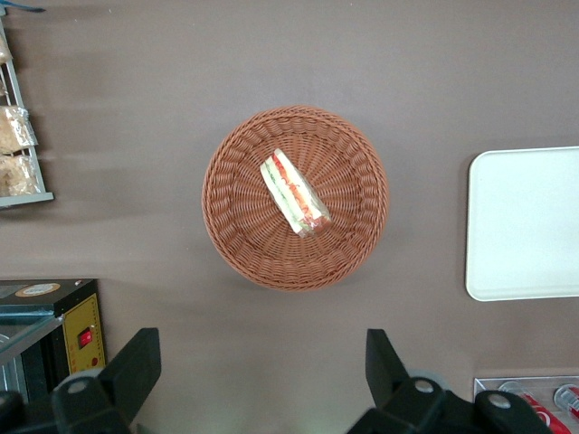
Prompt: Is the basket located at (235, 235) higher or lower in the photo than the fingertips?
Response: higher

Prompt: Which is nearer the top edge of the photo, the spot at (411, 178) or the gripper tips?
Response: the spot at (411, 178)

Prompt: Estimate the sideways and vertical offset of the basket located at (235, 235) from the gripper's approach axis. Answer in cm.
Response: left: 8.1, then down: 4.3

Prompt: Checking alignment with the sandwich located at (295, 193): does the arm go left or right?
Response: right

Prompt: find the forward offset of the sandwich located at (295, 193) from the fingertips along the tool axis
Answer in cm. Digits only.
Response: 35.0

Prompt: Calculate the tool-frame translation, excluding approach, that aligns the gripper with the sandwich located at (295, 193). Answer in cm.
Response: right: 1.9, then up: 3.5

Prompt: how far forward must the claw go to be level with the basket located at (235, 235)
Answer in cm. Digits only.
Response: 43.3

